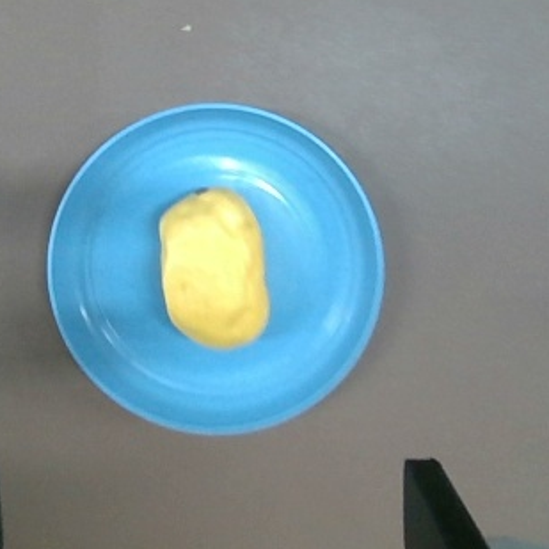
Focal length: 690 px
**Question:** What's the minimum gripper opening that fits around the light-blue plate? Measure in meters.
**Answer:** 0.196 metres

**Question:** Report the depth value at the light-blue plate. Measure in meters.
**Answer:** 0.419 metres

